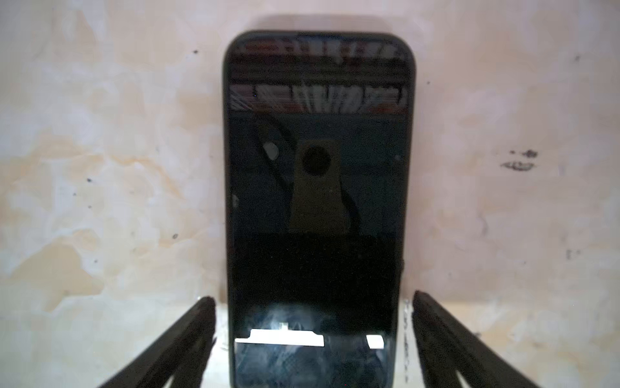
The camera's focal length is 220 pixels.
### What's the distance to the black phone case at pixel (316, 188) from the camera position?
9 centimeters.

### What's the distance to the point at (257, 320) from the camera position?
10 centimeters.

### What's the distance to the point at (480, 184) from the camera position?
10 centimeters.

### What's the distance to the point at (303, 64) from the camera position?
8 centimeters.

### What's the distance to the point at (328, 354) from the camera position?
10 centimeters.

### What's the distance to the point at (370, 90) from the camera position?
8 centimeters.

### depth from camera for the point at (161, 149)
10 centimeters.

